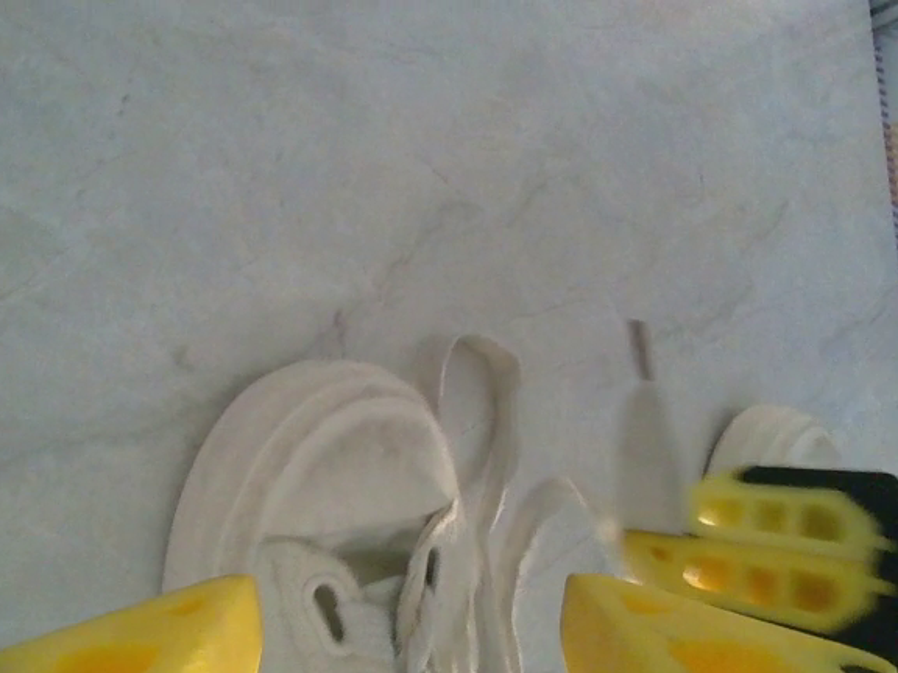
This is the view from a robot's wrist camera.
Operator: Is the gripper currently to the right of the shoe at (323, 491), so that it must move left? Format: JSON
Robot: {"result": true}
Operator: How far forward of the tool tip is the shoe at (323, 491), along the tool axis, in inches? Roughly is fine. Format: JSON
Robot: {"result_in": 3}
